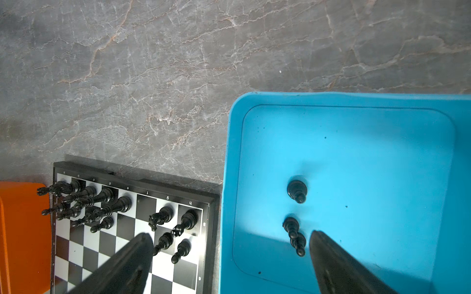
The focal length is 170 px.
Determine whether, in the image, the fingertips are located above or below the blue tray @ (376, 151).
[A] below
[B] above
[A]
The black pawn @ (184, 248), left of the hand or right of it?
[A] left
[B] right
[A]
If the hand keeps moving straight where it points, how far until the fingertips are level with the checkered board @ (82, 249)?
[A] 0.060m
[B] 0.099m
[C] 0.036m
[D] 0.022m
[B]
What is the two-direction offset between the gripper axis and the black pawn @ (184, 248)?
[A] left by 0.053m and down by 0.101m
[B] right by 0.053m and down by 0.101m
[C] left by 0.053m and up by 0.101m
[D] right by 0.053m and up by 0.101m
[A]
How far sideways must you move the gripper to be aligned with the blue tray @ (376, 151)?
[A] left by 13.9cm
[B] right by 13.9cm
[B]
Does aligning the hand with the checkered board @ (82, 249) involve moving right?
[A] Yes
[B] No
[B]
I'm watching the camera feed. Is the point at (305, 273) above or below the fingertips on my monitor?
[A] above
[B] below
[B]
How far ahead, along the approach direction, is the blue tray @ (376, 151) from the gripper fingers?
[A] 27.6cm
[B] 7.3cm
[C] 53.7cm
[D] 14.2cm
[B]
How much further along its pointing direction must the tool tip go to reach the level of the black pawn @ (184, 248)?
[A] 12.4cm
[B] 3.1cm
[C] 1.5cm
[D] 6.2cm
[D]
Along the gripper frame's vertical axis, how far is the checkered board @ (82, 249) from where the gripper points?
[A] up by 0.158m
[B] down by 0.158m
[B]
